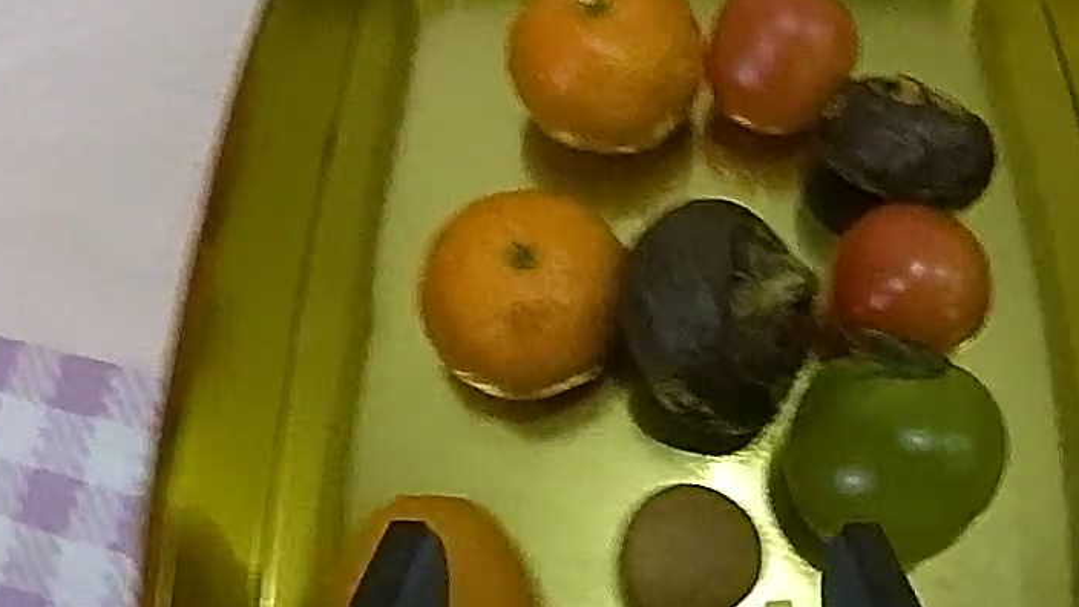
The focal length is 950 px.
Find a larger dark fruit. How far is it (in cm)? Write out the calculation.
Position in the image: (718, 322)
Opposite edges: (636, 242), (787, 393)
Span in the image = sqrt((787 - 636)**2 + (393 - 242)**2) = 214 px
Real span ~ 3.6 cm
Depth = focal length * real span / span in the image = 950 * 3.6 / 214 = 16.0 cm
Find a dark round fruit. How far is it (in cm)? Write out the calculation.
Position in the image: (905, 138)
Opposite edges: (832, 109), (986, 186)
Span in the image = sqrt((986 - 832)**2 + (186 - 109)**2) = 172 px
Real span ~ 3.3 cm
Depth = focal length * real span / span in the image = 950 * 3.3 / 172 = 18.2 cm
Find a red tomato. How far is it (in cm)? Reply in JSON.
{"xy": [779, 51], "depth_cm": 18.4}
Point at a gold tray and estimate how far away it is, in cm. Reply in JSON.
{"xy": [273, 212], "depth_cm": 16.4}
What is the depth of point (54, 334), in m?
0.18
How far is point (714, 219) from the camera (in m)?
0.16
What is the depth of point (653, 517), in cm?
14.9
